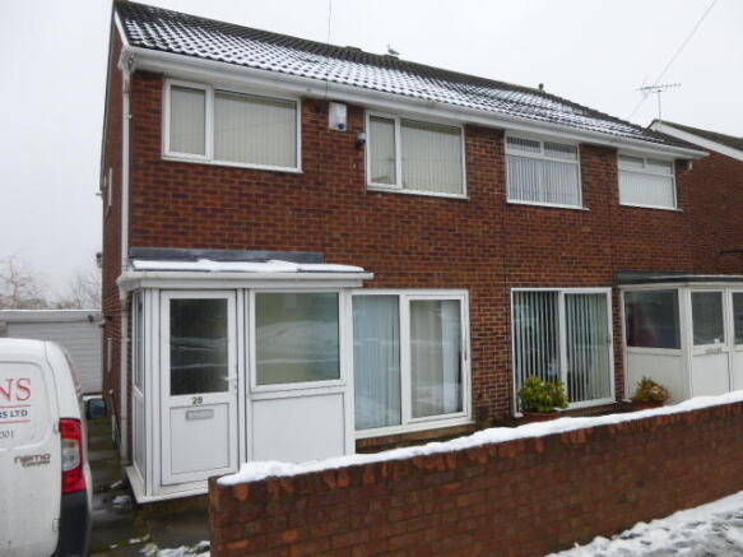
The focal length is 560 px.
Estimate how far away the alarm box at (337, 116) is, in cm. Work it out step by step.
Endpoints: (337, 102), (337, 131)
Actual size ≈ 39.1 cm
Apparent size = 131 - 102 = 29 px
Depth = focal length * actual size / apparent size = 560 * 39.1 / 29 = 755.0 cm
